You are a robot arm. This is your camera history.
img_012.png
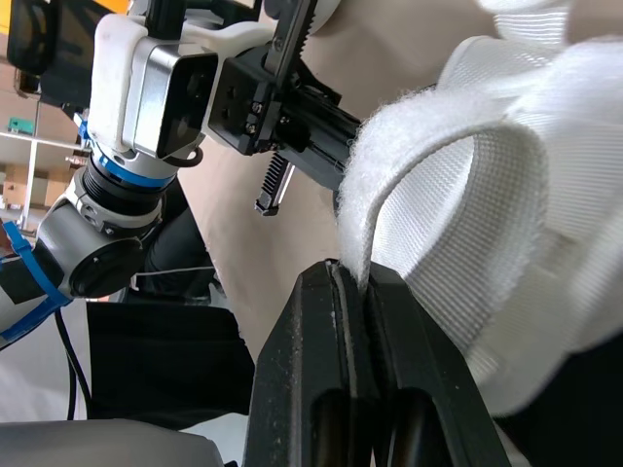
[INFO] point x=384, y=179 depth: 7.2 centimetres
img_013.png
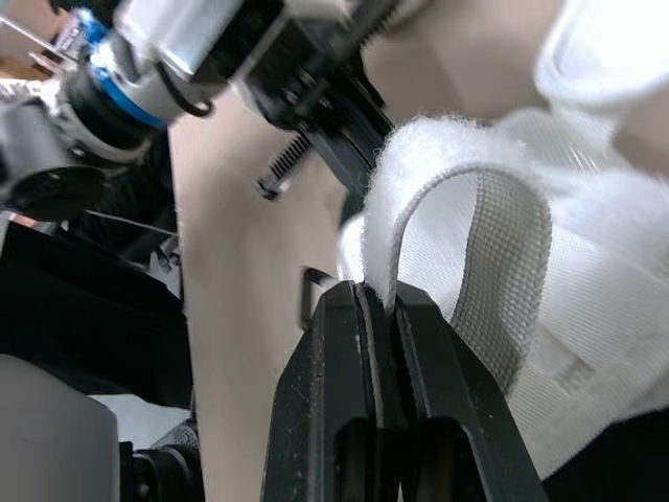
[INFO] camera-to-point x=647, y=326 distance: 9.3 centimetres
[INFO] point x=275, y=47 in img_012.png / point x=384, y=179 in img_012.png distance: 12.2 centimetres
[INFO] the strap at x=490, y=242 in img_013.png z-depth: 8.1 centimetres
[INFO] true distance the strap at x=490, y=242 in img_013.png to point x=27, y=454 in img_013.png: 29.7 centimetres
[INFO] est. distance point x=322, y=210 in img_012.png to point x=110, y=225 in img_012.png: 15.5 centimetres
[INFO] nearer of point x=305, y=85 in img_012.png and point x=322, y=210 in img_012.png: point x=305, y=85 in img_012.png
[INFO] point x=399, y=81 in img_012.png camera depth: 20.2 centimetres
